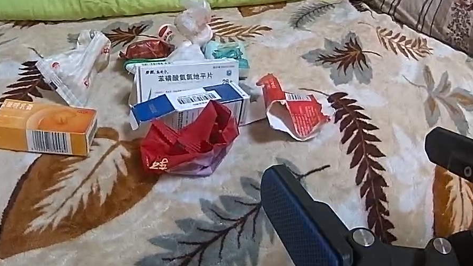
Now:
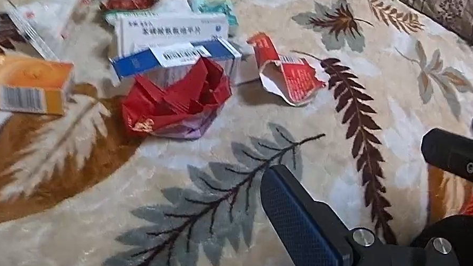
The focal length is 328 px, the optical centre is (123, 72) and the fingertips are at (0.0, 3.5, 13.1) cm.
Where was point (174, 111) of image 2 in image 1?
[186, 151]
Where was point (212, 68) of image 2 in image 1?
[220, 110]
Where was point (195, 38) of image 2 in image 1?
[207, 83]
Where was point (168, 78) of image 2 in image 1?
[182, 121]
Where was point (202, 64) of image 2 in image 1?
[212, 107]
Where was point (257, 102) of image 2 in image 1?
[266, 139]
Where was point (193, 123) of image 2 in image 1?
[204, 161]
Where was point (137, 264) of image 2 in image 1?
out of view
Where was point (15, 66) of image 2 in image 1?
[43, 112]
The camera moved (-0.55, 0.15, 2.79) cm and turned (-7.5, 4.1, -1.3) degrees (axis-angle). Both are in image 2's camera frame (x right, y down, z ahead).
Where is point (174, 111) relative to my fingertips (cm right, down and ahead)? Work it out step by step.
In image 1: (186, 151)
Lens distortion: too large to triangulate
Depth by eye ≈ 23.3 cm
Right of the camera = (x − centre x) × depth ÷ focal length = (174 − 123) × 23.3 ÷ 328 = 3.6 cm
Down from the camera = (y − centre y) × depth ÷ focal length = (111 − 72) × 23.3 ÷ 328 = 2.8 cm
Offset = (right, down, depth) − fingertips = (3.6, 2.8, 23.3) − (0.0, 3.5, 13.1) = (3.6, -0.7, 10.2) cm
Would closing now pinch that exact spot? no
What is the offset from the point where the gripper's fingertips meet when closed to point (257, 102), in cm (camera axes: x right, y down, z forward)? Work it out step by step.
In image 1: (266, 139)
Lens distortion: too large to triangulate
Depth by eye ≈ 27.5 cm
Right of the camera ≈ 11.9 cm
Down from the camera ≈ 2.6 cm
Offset = (right, down, depth) − fingertips = (11.9, 2.6, 27.5) − (0.0, 3.5, 13.1) = (11.9, -0.9, 14.4) cm
Would closing now pinch that exact spot? no
